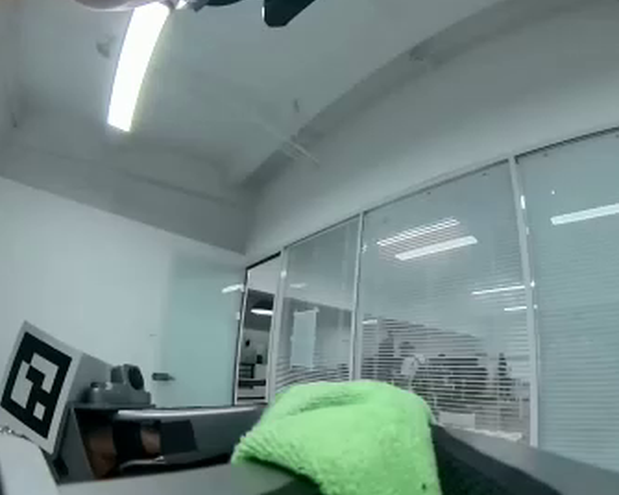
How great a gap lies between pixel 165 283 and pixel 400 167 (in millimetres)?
2724

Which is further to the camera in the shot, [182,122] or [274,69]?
[182,122]

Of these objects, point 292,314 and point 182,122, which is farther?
point 182,122

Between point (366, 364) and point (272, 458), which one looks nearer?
point (272, 458)

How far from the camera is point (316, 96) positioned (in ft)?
7.976

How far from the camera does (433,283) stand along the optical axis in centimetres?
136.6

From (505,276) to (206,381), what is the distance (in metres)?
3.184

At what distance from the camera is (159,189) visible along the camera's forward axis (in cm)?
340.4

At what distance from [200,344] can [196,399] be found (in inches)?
23.85

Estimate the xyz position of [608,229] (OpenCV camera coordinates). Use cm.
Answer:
(115.4, -12.5, 70.3)

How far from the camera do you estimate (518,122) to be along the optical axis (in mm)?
1202

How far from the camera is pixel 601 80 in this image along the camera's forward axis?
0.841 metres

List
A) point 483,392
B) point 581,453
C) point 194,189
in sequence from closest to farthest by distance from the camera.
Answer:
1. point 581,453
2. point 483,392
3. point 194,189

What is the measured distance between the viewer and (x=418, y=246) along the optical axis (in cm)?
152.4

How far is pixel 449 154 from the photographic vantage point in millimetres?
1534

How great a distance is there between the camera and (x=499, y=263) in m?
1.084

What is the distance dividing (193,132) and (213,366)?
2.570 metres

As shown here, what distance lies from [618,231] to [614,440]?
0.846 metres

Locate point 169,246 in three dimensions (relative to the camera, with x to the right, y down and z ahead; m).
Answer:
(-1.602, -0.038, 3.304)

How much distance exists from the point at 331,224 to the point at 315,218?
29.6 centimetres

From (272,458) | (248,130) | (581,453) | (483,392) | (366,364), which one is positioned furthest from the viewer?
(248,130)

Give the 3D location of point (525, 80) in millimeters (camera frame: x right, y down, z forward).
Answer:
(1158, -1064, 1228)

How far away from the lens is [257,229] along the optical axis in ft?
11.881
